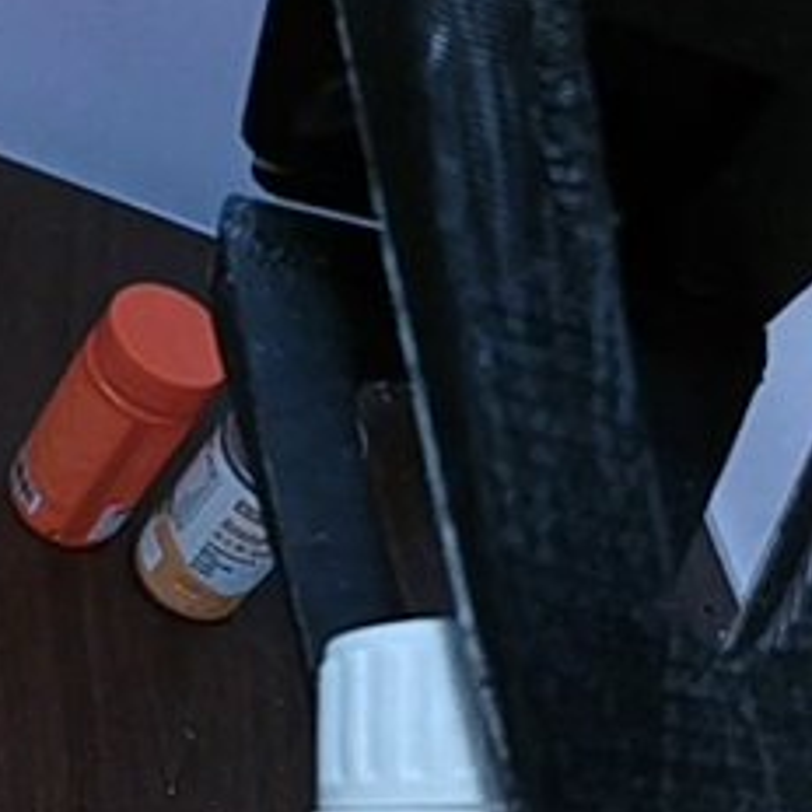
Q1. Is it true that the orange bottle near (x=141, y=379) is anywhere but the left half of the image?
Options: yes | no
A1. no

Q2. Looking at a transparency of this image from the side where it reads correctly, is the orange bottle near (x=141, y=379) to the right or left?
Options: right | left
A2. left

